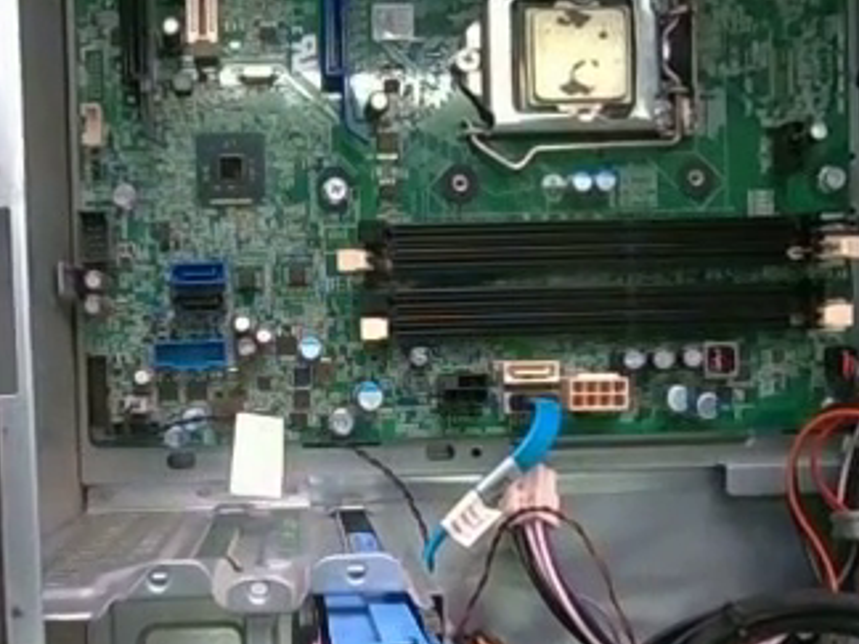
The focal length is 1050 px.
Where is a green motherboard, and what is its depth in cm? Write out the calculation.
Position in the image: (462, 107)
Opposite edges: (77, 102), (846, 90)
Size in pixels = √((846 − 77)² + (102 − 90)²) = 769 px
Actual size ≈ 24.5 cm
Depth = focal length × actual size / size in pixels = 1050 × 24.5 / 769 = 33.5 cm
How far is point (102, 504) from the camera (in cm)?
34.2
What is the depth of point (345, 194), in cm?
33.1
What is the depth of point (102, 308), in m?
0.33
